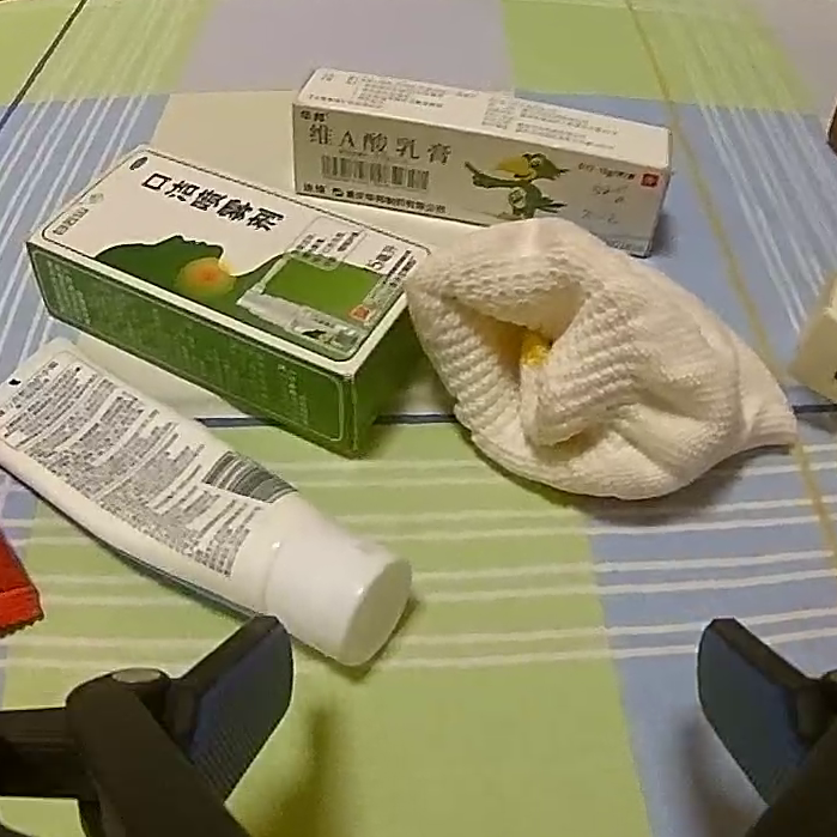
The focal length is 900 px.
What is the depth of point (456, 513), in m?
0.230
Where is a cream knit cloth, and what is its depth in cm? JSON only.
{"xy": [584, 372], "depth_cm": 21.0}
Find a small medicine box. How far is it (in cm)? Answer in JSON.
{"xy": [259, 296], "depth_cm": 22.7}
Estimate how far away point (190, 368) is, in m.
0.239
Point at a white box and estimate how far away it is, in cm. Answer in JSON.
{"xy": [472, 156], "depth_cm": 28.0}
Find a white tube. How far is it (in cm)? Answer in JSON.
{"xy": [139, 474], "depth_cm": 21.0}
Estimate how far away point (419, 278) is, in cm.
22.1
